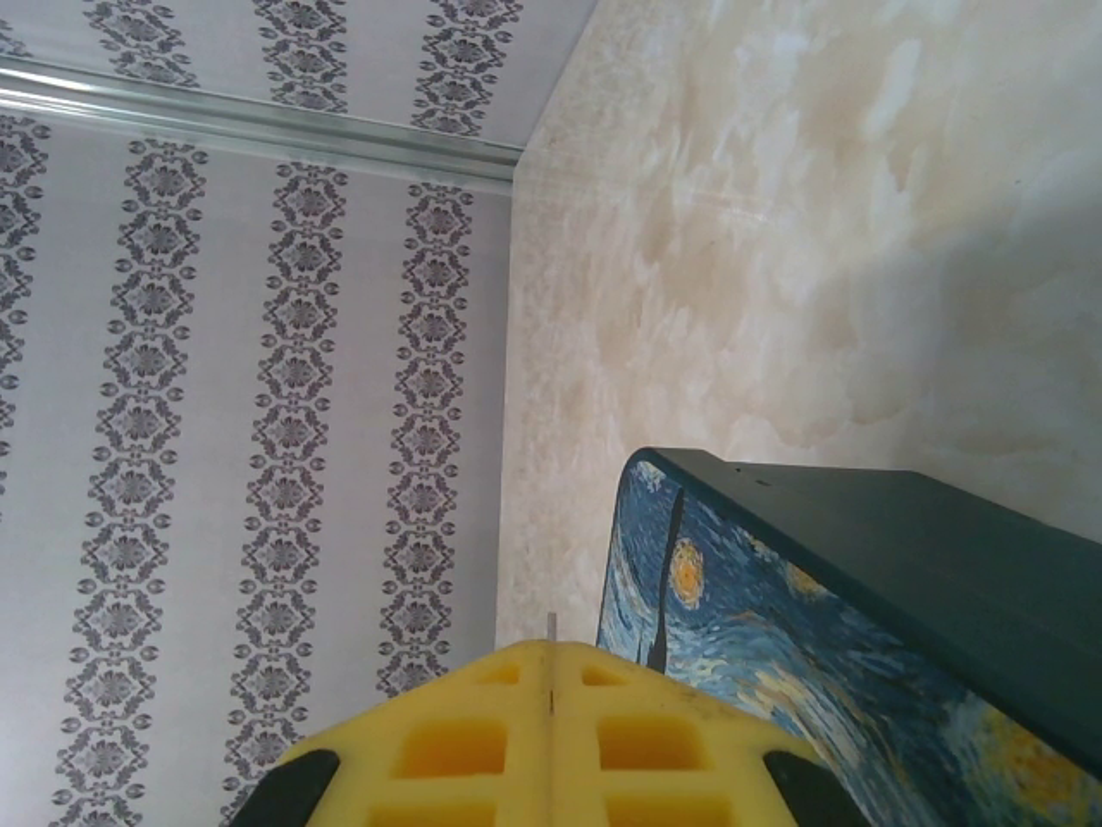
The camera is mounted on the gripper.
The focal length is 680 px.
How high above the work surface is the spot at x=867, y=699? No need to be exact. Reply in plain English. Its height is 8 centimeters.
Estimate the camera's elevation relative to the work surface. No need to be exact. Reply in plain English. It's 14 centimeters up.
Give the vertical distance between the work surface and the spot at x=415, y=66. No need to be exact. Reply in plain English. It's 11 centimeters up.
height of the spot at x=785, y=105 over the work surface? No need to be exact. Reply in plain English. Its height is 0 centimeters.
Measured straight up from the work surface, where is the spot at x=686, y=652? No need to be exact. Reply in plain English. It's 8 centimeters up.
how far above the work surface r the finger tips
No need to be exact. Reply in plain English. The drop is 11 centimeters.
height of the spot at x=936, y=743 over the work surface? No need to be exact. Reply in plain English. Its height is 8 centimeters.
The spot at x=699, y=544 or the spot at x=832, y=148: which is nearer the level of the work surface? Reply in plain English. The spot at x=832, y=148 is lower.
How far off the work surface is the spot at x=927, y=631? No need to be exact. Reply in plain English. Its height is 8 centimeters.
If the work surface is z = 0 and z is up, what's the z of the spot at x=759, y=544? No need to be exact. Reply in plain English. It's 8 centimeters up.
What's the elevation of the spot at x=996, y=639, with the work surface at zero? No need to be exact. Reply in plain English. It's 7 centimeters up.
